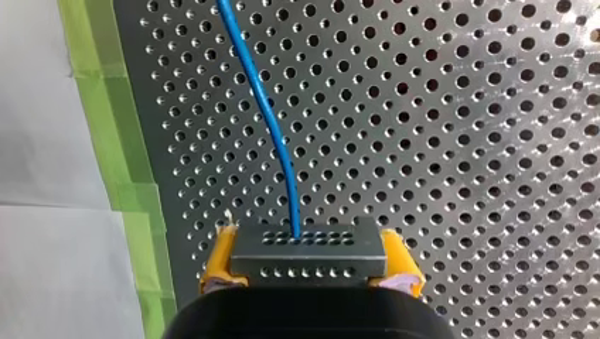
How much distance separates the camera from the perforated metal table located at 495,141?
30.2 centimetres
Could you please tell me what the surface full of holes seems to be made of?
It seems to be made of shiny, silver-grey metal.
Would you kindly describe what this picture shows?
A blue cable or cord runs across a perforated metal surface down to a grey piece with holes between two orange gripper fingers, with green tape and a white surface on the left.
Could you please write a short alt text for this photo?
Wrist-camera view of a gripper with orange fingers at a blue cord over a perforated metal sheet edged with green tape.
